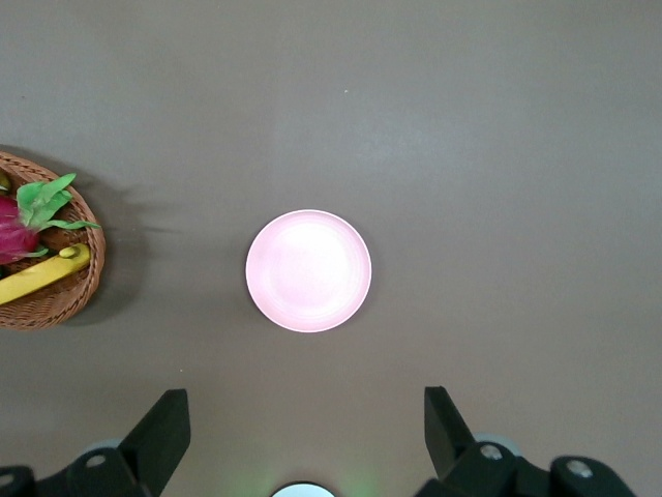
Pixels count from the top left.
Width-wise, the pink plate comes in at 19.6 cm.
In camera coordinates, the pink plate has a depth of 64.5 cm.
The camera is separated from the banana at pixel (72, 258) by 57.4 cm.
